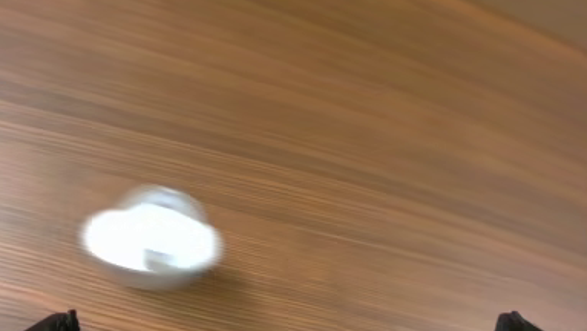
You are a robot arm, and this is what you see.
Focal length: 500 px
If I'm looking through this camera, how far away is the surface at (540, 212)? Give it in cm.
The surface at (540, 212) lies at roughly 44.6 cm from the camera.
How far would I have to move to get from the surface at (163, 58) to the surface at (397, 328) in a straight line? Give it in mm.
The segment joining the surface at (163, 58) and the surface at (397, 328) has a length of 271 mm.
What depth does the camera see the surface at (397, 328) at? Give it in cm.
From where the picture was taken, the surface at (397, 328) is about 37.2 cm away.
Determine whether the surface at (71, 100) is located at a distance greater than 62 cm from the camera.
no
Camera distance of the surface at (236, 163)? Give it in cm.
The surface at (236, 163) is at a depth of 37.5 cm.
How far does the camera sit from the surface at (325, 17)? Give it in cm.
Measured from the camera, the surface at (325, 17) is 44.2 cm away.
